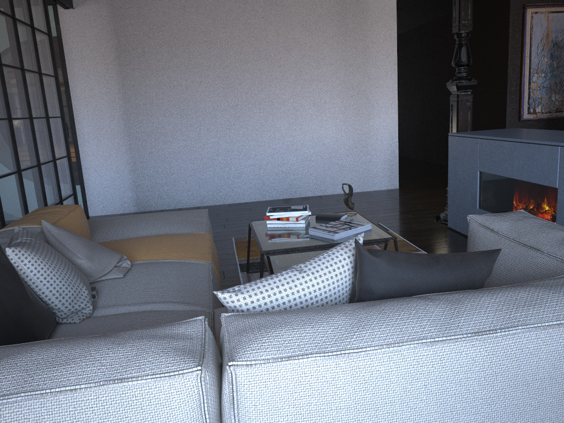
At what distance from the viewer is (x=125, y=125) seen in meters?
5.80

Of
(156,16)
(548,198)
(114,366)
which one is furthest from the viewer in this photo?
(156,16)

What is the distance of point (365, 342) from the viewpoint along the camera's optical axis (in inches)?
41.8

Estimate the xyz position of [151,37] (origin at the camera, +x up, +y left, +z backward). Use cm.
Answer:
(205, 151, -565)

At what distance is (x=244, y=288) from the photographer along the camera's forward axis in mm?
1294

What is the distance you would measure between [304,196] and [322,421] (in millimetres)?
5325

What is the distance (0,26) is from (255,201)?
3.42 m

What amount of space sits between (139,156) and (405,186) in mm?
3452

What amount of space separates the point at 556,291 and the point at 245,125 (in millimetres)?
5098

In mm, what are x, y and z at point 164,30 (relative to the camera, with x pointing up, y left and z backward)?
(2136, 1360, -5649)

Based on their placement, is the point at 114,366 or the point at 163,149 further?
the point at 163,149

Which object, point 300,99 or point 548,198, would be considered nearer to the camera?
point 548,198

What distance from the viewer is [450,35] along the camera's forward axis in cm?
775

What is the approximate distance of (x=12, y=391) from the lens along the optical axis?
3.17ft

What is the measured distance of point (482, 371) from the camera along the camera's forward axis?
1068 millimetres

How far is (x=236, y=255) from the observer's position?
155 inches

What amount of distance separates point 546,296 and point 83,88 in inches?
220

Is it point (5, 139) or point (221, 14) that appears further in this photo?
point (221, 14)

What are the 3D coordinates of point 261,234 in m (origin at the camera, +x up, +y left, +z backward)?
(-0.12, 0.12, -2.95)

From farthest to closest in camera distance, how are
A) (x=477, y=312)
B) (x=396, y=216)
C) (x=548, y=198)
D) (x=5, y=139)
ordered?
(x=396, y=216), (x=5, y=139), (x=548, y=198), (x=477, y=312)

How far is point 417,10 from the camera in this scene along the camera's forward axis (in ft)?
23.8

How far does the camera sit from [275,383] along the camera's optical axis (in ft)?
3.32

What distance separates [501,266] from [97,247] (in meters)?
1.75
